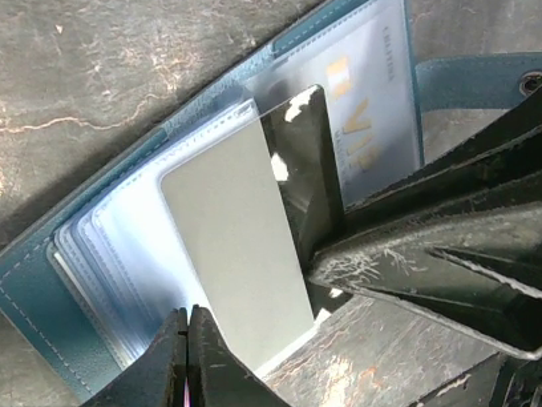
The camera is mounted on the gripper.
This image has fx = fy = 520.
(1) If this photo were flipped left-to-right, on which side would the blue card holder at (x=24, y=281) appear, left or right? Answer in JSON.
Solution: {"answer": "right"}
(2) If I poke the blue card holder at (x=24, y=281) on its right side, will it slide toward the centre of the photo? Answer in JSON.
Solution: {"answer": "no"}
